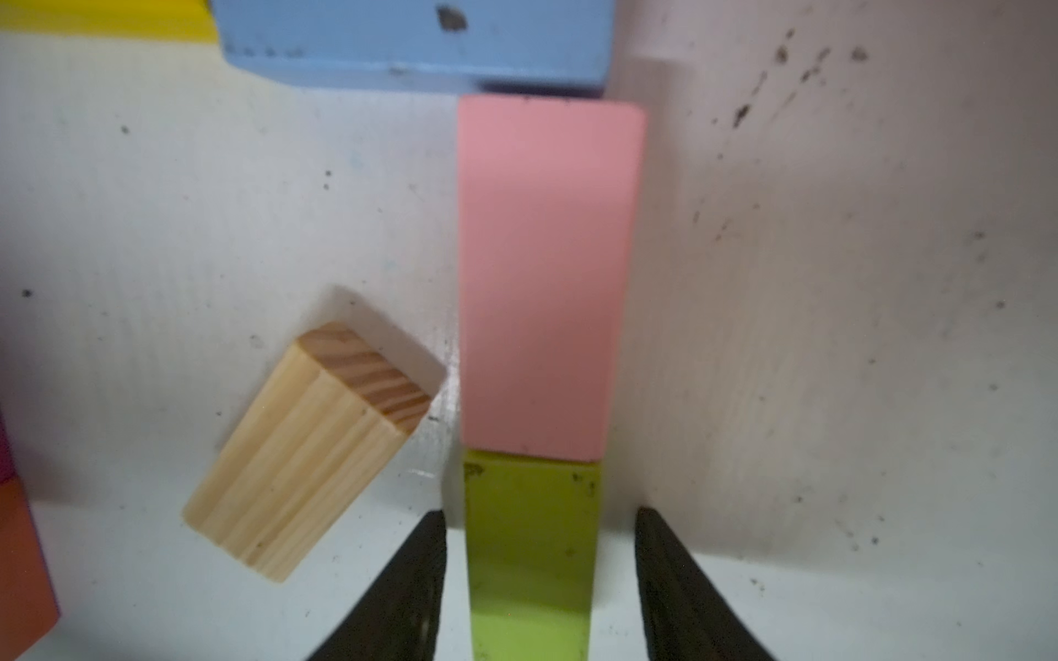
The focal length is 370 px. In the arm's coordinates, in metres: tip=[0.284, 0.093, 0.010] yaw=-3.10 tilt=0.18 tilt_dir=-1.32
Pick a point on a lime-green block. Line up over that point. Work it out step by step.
Lime-green block: pixel (530, 499)
Where the gripper would land: (536, 537)
Gap right in the picture ≈ 0.000 m
Gap up in the picture ≈ 0.021 m
Picture right, in the arm's axes = (cos(yaw), sin(yaw)) = (cos(-3.10), sin(-3.10)) = (-0.999, -0.042)
Picture up, in the arm's axes = (-sin(yaw), cos(yaw)) = (0.042, -0.999)
Move = gap right × picture right + gap up × picture up = 0.000 × (-0.999, -0.042) + 0.021 × (0.042, -0.999) = (0.001, -0.021) m
Goal = tip + move = (0.284, 0.093) + (0.001, -0.021) = (0.285, 0.072) m
Distance to move = √(0.001² + (-0.021)²) = 0.021 m
Lined up to begin with (within 0.02 m)? 0.021 ≥ 0.02, so no
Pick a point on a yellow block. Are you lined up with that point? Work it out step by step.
Yellow block: pixel (182, 26)
Where the gripper would land: (536, 537)
Gap right in the picture ≈ -0.062 m
Gap up in the picture ≈ 0.103 m
Picture right, in the arm's axes = (cos(yaw), sin(yaw)) = (cos(-3.10), sin(-3.10)) = (-0.999, -0.042)
Picture up, in the arm's axes = (-sin(yaw), cos(yaw)) = (0.042, -0.999)
Move = gap right × picture right + gap up × picture up = -0.062 × (-0.999, -0.042) + 0.103 × (0.042, -0.999) = (0.066, -0.100) m
Goal = tip + move = (0.284, 0.093) + (0.066, -0.100) = (0.350, -0.007) m
Distance to move = √(0.066² + (-0.100)²) = 0.120 m
Lined up (within 0.02 m)? 0.120 ≥ 0.02, so no
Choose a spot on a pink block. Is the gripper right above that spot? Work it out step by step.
Pink block: pixel (549, 155)
Where the gripper would land: (536, 537)
Gap right in the picture ≈ 0.002 m
Gap up in the picture ≈ 0.083 m
Picture right, in the arm's axes = (cos(yaw), sin(yaw)) = (cos(-3.10), sin(-3.10)) = (-0.999, -0.042)
Picture up, in the arm's axes = (-sin(yaw), cos(yaw)) = (0.042, -0.999)
Move = gap right × picture right + gap up × picture up = 0.002 × (-0.999, -0.042) + 0.083 × (0.042, -0.999) = (0.001, -0.083) m
Goal = tip + move = (0.284, 0.093) + (0.001, -0.083) = (0.285, 0.010) m
Distance to move = √(0.001² + (-0.083)²) = 0.083 m
Lined up (within 0.02 m)? 0.083 ≥ 0.02, so no
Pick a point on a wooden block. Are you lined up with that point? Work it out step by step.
Wooden block: pixel (336, 411)
Where the gripper would land: (536, 537)
Gap right in the picture ≈ -0.043 m
Gap up in the picture ≈ 0.037 m
Picture right, in the arm's axes = (cos(yaw), sin(yaw)) = (cos(-3.10), sin(-3.10)) = (-0.999, -0.042)
Picture up, in the arm's axes = (-sin(yaw), cos(yaw)) = (0.042, -0.999)
Move = gap right × picture right + gap up × picture up = -0.043 × (-0.999, -0.042) + 0.037 × (0.042, -0.999) = (0.045, -0.035) m
Goal = tip + move = (0.284, 0.093) + (0.045, -0.035) = (0.329, 0.058) m
Distance to move = √(0.045² + (-0.035)²) = 0.057 m
Lined up (within 0.02 m)? 0.057 ≥ 0.02, so no
